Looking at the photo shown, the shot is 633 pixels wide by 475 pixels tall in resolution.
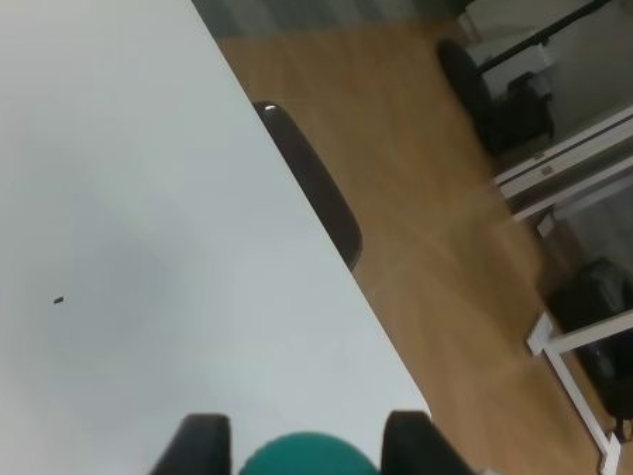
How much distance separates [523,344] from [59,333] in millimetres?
2611

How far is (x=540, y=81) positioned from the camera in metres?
3.710

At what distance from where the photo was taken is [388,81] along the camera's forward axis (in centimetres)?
281.8

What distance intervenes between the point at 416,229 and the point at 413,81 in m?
0.670

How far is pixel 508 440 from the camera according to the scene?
8.074ft

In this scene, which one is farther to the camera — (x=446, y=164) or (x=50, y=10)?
(x=446, y=164)

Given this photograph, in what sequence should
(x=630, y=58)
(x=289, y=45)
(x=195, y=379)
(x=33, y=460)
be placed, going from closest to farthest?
(x=33, y=460), (x=195, y=379), (x=289, y=45), (x=630, y=58)

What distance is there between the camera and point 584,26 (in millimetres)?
3733

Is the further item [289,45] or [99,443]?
[289,45]

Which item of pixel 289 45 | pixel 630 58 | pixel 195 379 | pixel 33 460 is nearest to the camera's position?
pixel 33 460

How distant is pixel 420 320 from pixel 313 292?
73.53 inches

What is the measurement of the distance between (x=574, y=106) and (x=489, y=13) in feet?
1.913

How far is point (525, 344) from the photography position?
2.821 m

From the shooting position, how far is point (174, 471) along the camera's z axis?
10.0cm

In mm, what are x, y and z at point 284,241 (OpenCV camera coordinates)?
(-19, 2, 508)

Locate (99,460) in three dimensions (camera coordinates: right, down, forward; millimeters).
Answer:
(-84, 86, 327)

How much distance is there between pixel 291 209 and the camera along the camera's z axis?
1.726 feet

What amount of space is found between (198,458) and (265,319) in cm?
36.4

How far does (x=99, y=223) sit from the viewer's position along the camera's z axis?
38.4cm

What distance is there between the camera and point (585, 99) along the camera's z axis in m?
3.792

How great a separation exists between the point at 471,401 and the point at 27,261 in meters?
2.169

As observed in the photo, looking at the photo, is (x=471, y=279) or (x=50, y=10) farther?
(x=471, y=279)

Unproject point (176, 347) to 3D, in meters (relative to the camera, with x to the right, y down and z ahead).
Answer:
(-0.065, 0.051, 0.394)
